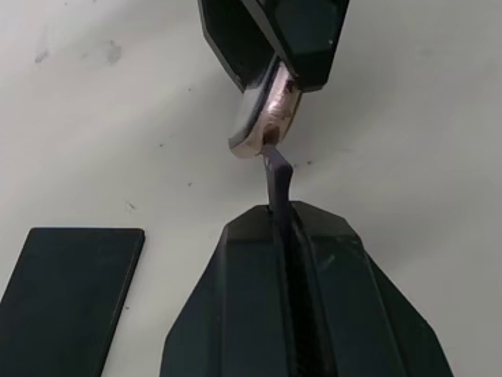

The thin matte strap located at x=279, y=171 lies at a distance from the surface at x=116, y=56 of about 19 cm.
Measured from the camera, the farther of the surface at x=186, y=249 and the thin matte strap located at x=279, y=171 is the surface at x=186, y=249.
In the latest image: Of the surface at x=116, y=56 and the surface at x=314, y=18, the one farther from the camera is the surface at x=116, y=56.
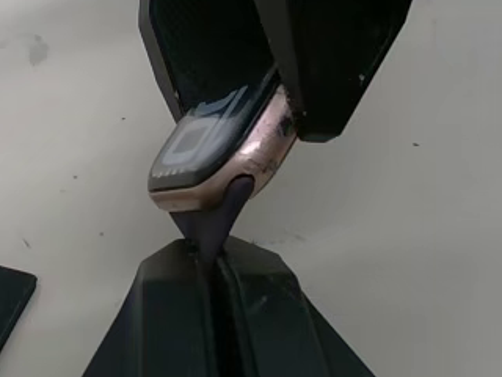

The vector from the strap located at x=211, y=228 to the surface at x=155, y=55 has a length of 4 cm.
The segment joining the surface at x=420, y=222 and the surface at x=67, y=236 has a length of 10 cm.
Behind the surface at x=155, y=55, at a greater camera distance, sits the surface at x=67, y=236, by 6 cm.
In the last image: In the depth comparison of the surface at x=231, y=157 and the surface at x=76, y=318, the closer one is the surface at x=231, y=157.
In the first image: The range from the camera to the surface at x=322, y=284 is 7 cm.
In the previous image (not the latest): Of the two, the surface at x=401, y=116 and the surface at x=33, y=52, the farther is the surface at x=33, y=52.
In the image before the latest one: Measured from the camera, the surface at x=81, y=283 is 19 cm away.
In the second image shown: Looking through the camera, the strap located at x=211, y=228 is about 9 cm away.
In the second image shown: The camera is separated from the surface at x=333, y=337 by 7 cm.
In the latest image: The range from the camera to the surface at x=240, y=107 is 9 cm.
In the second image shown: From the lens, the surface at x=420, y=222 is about 16 cm away.
